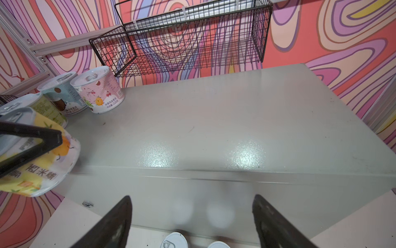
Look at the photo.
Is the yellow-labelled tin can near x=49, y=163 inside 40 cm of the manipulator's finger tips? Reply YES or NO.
YES
